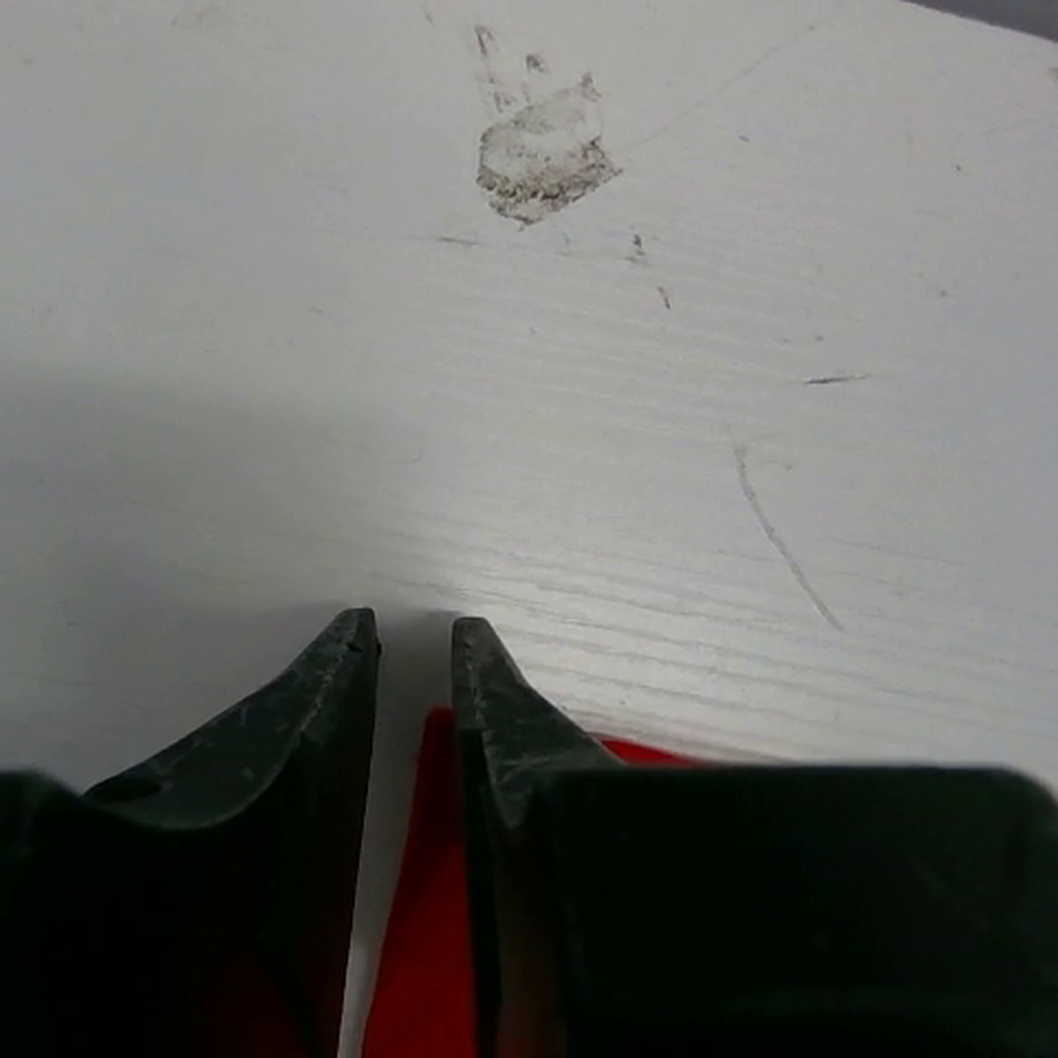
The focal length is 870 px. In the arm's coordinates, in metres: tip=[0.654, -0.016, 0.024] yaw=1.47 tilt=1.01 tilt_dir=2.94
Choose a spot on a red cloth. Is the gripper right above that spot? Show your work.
Red cloth: pixel (419, 1015)
Going straight down, the gripper lands at: (411, 634)
Offset right in the image ≈ 0.003 m
Offset up in the image ≈ -0.065 m
Image right, in the arm's axes = (cos(yaw), sin(yaw)) = (cos(1.47), sin(1.47)) = (0.101, 0.995)
Image up, in the arm's axes = (-sin(yaw), cos(yaw)) = (-0.995, 0.101)
Move = offset right × image right + offset up × image up = 0.003 × (0.101, 0.995) + (-0.065) × (-0.995, 0.101) = (0.065, -0.004) m
New position = tip + move = (0.654, -0.016) + (0.065, -0.004) = (0.719, -0.020) m
Length of the move = √(0.065² + (-0.004)²) = 0.065 m
Lined up (within 0.02 m)? 0.065 ≥ 0.02, so no
